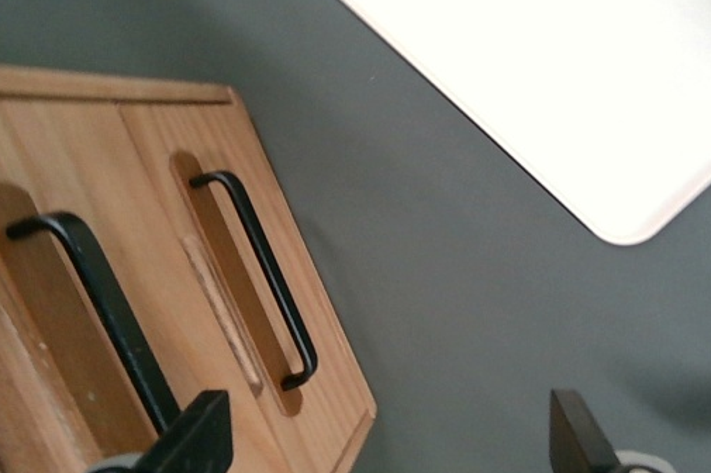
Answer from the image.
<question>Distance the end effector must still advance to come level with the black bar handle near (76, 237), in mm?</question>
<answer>About 89 mm.</answer>
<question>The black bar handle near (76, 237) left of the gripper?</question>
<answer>yes</answer>
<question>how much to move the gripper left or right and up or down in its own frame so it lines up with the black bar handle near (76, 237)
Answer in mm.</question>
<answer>Left: 143 mm and up: 31 mm.</answer>
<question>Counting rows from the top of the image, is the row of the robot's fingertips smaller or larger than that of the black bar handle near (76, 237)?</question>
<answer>Larger.</answer>
